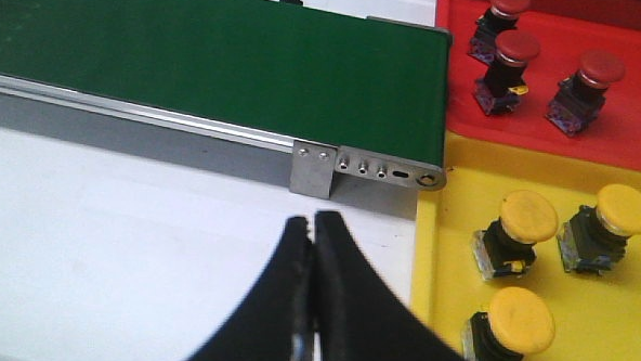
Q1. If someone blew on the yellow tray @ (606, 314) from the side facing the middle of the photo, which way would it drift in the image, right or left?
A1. right

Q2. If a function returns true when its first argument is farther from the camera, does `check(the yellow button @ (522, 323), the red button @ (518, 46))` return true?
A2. no

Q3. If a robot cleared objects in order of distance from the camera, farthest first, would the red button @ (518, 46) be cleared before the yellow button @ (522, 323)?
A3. yes

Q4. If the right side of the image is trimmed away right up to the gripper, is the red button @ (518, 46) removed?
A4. yes

